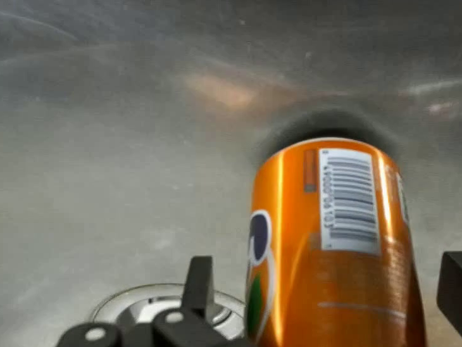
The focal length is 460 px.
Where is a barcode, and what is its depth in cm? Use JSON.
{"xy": [350, 230], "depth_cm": 14.1}
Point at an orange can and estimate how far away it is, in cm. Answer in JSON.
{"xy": [335, 314], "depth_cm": 12.9}
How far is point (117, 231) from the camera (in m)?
0.215
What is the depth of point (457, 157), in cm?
17.8
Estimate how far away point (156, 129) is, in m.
0.177
